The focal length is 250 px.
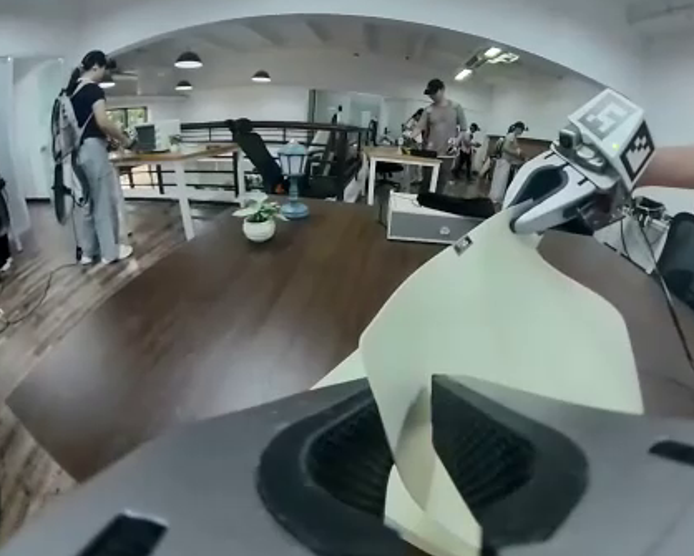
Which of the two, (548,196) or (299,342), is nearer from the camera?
(548,196)

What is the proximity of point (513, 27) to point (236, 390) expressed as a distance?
3.385 meters

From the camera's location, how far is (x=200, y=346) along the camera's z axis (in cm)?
29.1

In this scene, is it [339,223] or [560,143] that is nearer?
[560,143]

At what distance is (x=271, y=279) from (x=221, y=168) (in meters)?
3.295

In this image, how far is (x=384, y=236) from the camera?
0.564 meters

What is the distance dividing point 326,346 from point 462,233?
39.8cm

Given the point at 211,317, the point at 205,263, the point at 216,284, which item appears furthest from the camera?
the point at 205,263

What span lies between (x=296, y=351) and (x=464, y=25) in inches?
121.59

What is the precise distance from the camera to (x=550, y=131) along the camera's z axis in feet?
9.478

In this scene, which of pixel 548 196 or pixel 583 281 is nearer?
pixel 548 196

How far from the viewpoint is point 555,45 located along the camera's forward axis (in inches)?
53.99

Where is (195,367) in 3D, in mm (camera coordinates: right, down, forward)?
(-169, 99, 265)

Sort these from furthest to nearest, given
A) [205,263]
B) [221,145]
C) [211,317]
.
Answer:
[221,145] → [205,263] → [211,317]

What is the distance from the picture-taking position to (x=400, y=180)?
3.948 meters

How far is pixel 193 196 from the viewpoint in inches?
120.82

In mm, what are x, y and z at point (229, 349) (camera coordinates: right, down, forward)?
(-137, 83, 290)

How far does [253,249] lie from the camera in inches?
19.38

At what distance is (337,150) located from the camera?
2.651 meters

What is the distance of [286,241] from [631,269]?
96.3 cm

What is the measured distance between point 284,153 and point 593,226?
0.617m

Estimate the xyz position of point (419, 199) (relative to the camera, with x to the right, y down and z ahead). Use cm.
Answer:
(16.3, -18.2, 54.2)

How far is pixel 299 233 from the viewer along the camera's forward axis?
0.566 m
